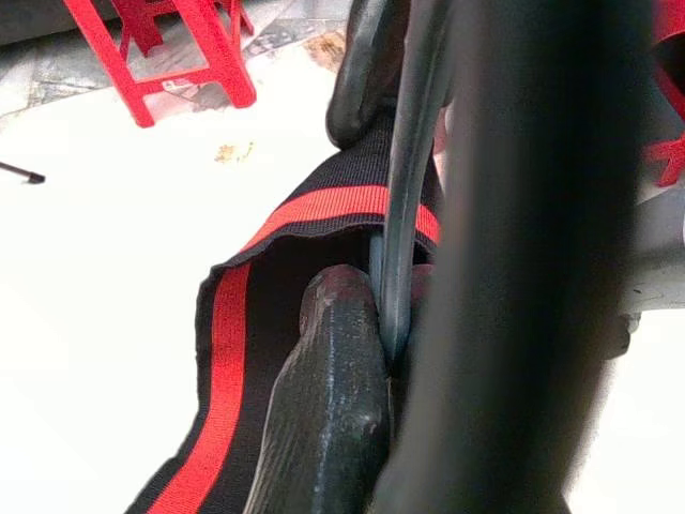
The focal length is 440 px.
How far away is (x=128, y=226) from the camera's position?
0.980 metres

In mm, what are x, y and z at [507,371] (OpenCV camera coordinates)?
(25, 18, 65)

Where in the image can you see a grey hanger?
[413, 161]

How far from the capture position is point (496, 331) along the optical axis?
0.066m

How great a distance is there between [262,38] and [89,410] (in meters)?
1.021

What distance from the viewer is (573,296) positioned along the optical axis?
0.200 ft

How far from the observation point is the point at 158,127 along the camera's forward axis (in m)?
1.098

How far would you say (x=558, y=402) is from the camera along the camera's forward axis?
0.209 ft

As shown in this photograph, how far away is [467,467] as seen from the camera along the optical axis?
6.8 cm

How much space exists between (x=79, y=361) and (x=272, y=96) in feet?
2.449

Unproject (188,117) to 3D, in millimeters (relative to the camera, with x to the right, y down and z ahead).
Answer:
(-394, -352, 1102)

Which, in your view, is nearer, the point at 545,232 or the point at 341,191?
the point at 545,232

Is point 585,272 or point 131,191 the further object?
point 131,191

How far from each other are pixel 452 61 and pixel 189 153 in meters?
1.074

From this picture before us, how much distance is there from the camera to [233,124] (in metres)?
1.071

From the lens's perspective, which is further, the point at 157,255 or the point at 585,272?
the point at 157,255

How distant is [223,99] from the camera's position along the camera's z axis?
1113 millimetres

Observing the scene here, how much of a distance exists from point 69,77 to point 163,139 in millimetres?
429
